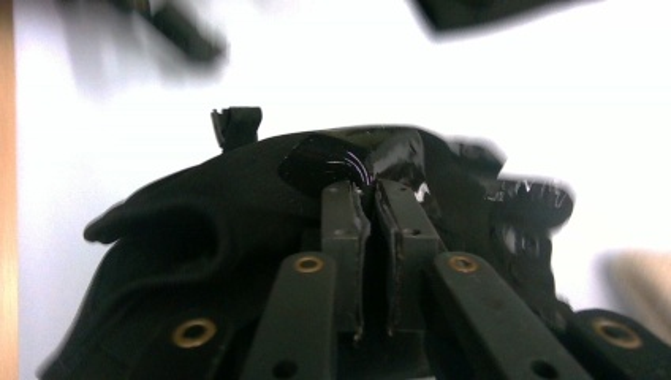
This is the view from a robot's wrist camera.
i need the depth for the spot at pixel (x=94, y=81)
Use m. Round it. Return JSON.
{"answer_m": 0.18}
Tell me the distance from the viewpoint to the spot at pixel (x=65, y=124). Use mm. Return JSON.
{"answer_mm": 168}
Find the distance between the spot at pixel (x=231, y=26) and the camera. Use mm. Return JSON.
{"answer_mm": 209}
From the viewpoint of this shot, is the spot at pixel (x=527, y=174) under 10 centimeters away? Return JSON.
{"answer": false}
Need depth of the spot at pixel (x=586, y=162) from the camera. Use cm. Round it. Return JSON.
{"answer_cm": 20}
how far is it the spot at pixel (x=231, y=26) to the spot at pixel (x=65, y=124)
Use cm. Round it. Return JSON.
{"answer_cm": 11}
